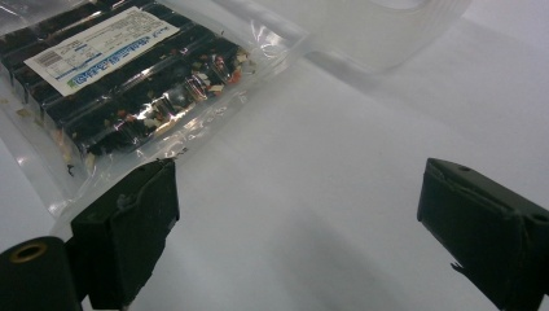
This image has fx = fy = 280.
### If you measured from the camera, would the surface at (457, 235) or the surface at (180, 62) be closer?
the surface at (457, 235)

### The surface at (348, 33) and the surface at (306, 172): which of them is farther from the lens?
the surface at (348, 33)

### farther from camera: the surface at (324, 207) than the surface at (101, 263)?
yep

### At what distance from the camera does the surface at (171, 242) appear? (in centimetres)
14.4 cm

